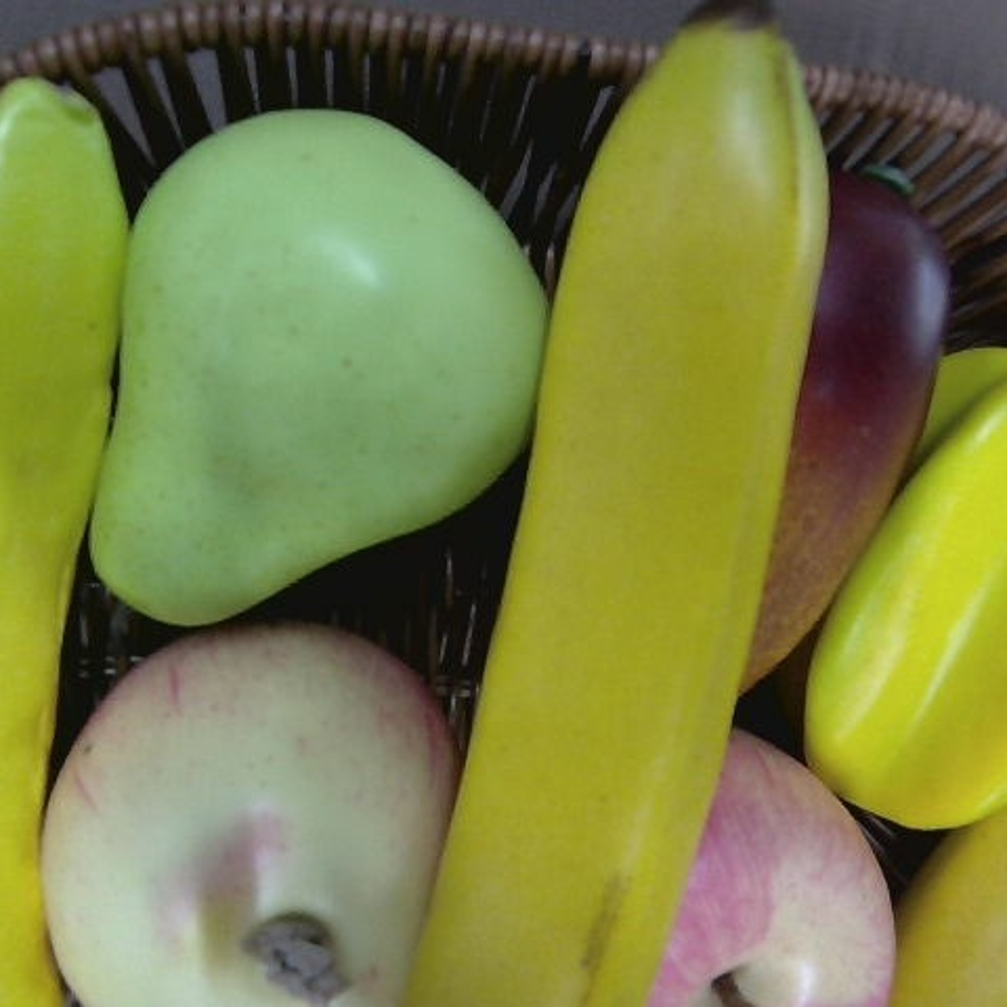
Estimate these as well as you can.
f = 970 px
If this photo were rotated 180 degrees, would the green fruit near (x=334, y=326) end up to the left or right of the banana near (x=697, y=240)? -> Right.
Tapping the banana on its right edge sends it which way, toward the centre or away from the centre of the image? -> Toward the centre.
